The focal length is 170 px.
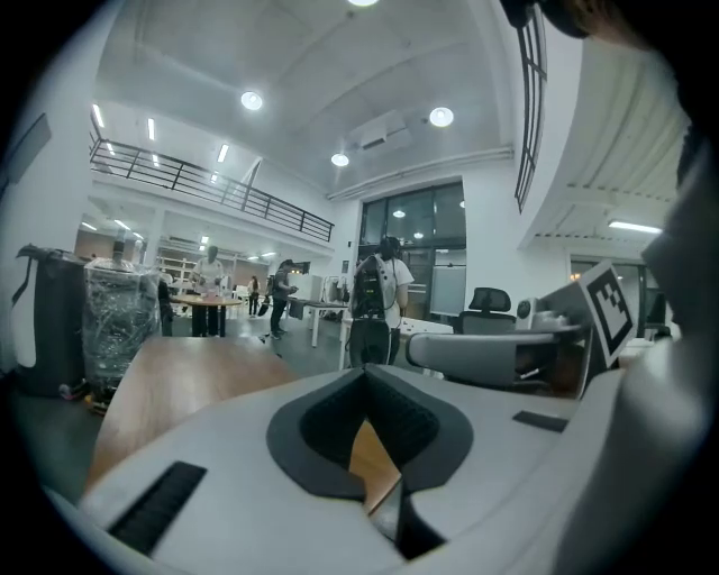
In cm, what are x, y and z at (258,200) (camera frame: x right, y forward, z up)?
(-296.8, 420.3, 248.1)

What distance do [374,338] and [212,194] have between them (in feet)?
16.943

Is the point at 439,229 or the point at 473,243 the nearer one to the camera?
the point at 473,243

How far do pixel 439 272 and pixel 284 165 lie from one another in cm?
563.6

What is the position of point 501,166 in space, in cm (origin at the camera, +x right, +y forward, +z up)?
(357.8, 302.2, 302.4)

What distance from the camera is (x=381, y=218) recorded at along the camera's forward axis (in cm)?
553.0

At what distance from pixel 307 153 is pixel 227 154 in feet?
8.387

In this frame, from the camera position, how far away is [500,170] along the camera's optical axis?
3.053 m

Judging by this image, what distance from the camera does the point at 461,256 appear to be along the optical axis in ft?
13.031

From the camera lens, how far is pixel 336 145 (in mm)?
4149

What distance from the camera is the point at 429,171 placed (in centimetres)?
421.0

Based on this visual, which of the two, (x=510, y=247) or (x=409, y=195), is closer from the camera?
(x=510, y=247)

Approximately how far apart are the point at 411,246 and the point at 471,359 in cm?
512.3

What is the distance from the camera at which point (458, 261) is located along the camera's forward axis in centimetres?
400.9

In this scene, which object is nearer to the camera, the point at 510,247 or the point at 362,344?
the point at 362,344

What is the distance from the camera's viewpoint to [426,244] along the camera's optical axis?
4596 mm

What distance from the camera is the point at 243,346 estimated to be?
0.708m
